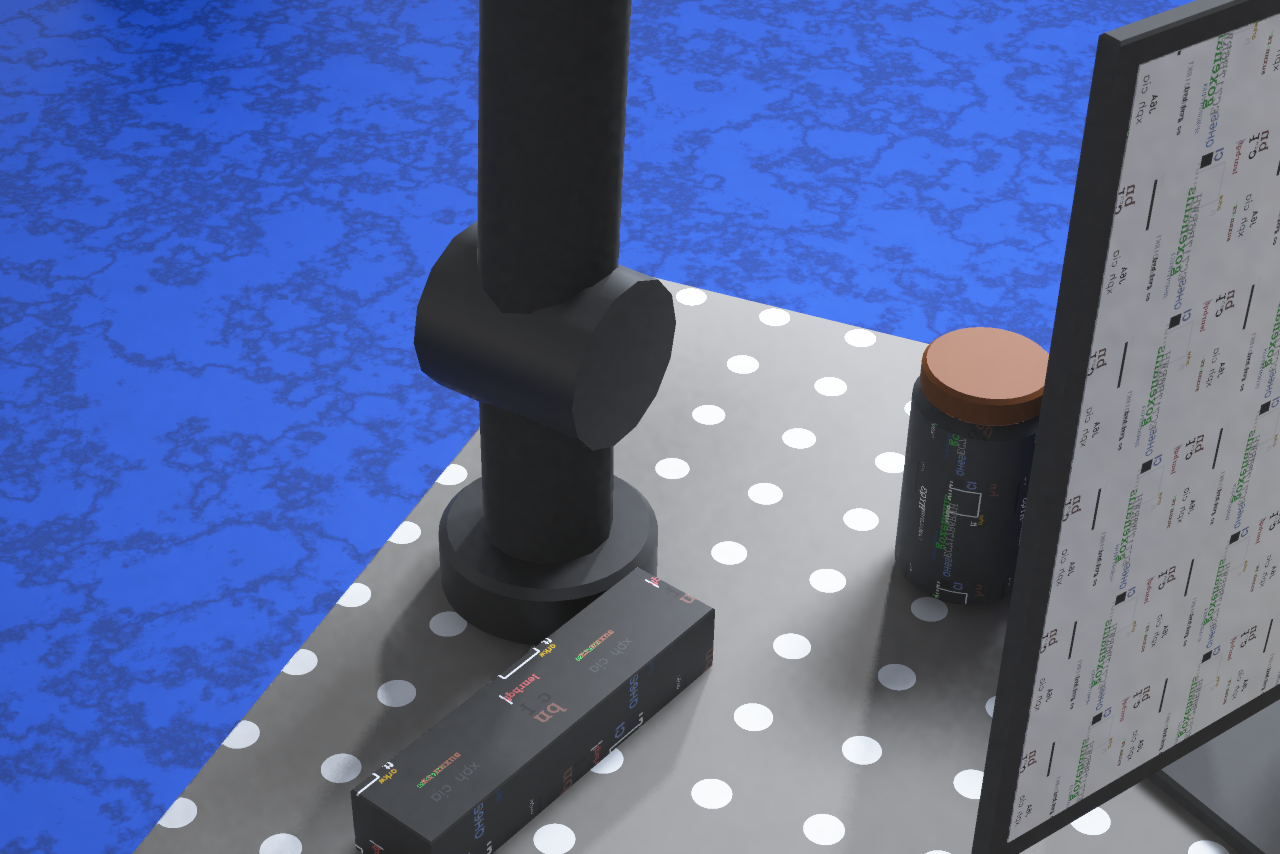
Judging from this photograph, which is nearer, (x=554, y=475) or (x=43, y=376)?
(x=554, y=475)

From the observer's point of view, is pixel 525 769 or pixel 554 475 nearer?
pixel 525 769

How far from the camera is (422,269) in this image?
8.248 ft

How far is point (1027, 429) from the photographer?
0.973m

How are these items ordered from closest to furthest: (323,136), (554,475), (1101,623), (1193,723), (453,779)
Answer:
(1101,623), (1193,723), (453,779), (554,475), (323,136)

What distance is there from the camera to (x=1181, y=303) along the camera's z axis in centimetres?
66.6

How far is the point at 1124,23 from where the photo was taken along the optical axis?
3.055m

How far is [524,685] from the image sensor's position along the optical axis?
934 millimetres

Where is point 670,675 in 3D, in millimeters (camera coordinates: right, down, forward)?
(14, 111, 968)

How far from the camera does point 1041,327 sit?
2.437m

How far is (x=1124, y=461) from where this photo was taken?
2.274ft

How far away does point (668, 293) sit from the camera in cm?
95.1

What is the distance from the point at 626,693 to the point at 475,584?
0.098m

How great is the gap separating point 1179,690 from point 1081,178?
0.853 feet

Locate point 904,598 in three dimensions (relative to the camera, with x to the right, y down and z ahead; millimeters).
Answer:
(127, 82, 1038)

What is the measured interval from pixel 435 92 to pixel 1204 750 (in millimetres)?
2068

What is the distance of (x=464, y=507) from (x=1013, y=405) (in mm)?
264
